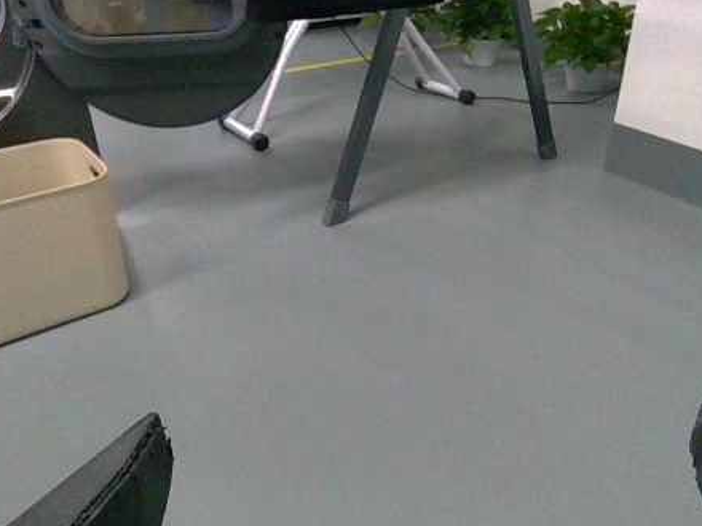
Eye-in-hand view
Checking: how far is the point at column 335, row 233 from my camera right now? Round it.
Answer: That's 132 cm.
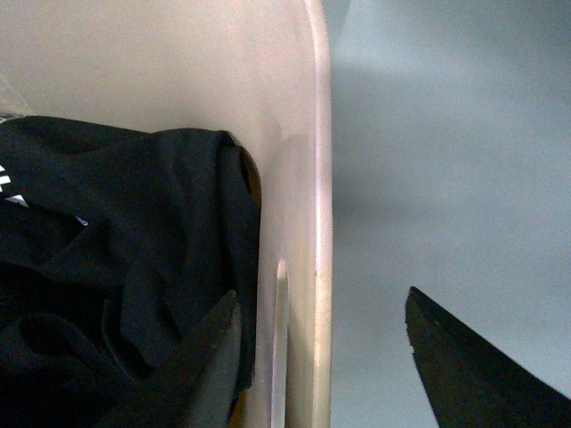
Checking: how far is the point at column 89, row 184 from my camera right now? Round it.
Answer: That's 19 cm.
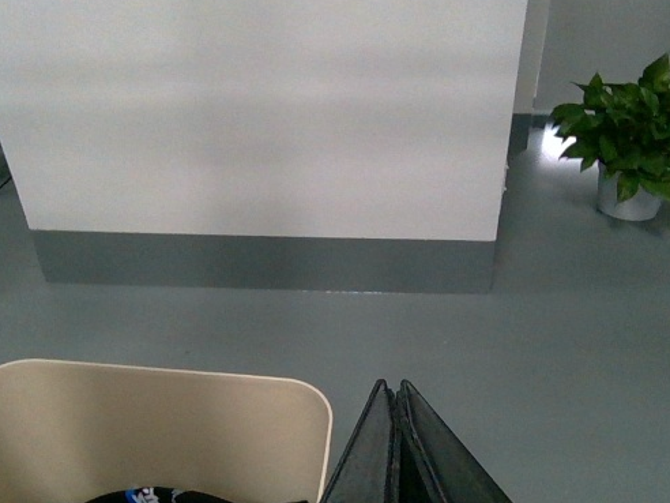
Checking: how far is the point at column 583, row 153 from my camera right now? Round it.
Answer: That's 131 cm.
